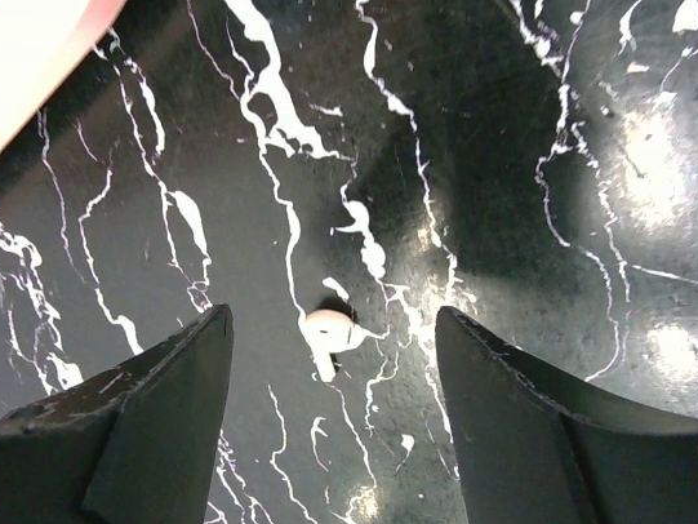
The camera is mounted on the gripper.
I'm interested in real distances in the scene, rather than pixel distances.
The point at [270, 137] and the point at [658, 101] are 11.7 centimetres apart.
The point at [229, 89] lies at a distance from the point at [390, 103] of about 5.8 centimetres.
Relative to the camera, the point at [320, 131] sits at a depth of 16.8 centimetres.
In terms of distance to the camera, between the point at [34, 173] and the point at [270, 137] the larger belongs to the point at [34, 173].
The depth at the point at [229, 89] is 17.4 centimetres.
